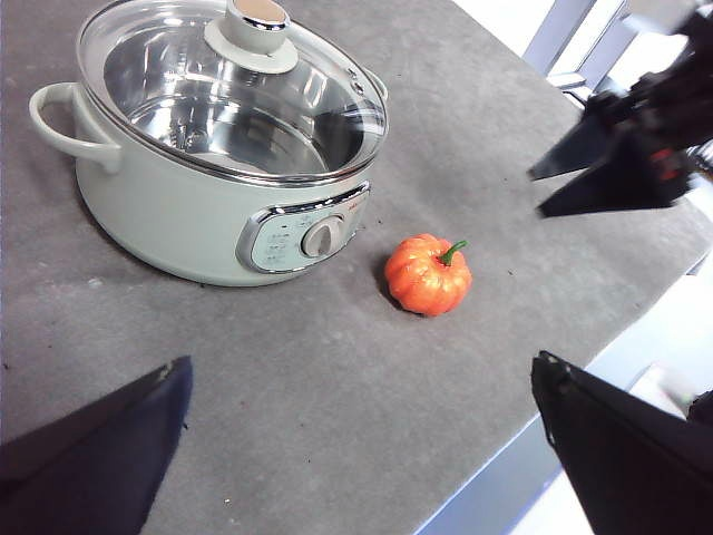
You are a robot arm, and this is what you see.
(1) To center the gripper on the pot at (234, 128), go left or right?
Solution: left
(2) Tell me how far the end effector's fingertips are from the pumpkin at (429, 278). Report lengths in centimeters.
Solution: 34.7cm
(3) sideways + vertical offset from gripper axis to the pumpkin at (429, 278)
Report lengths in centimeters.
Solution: right by 6.1cm, down by 10.3cm
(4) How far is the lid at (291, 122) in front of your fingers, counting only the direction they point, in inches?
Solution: 16.0in
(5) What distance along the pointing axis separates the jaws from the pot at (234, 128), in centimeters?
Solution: 40.7cm
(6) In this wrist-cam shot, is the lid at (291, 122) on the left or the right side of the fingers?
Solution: left
